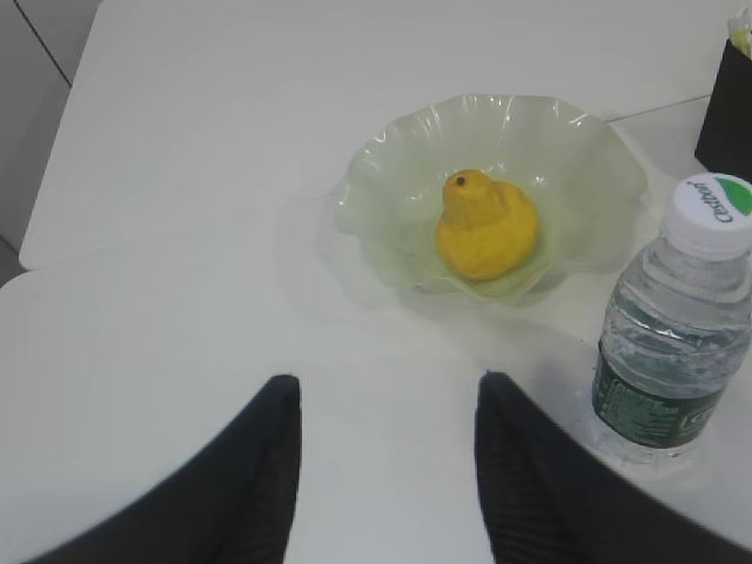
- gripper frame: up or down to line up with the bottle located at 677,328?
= down
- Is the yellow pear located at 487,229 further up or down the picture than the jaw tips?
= Up
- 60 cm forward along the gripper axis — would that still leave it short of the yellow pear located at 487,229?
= Nope
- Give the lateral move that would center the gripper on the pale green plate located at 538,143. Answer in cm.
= right: 12.9
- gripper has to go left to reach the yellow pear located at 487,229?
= Nope
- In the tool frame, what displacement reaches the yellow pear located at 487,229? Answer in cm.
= right: 7.1; down: 4.6; forward: 27.3
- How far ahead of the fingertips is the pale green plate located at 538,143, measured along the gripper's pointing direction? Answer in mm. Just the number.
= 384
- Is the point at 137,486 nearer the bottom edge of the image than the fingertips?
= Yep
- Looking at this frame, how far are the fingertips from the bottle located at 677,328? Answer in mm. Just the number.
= 178
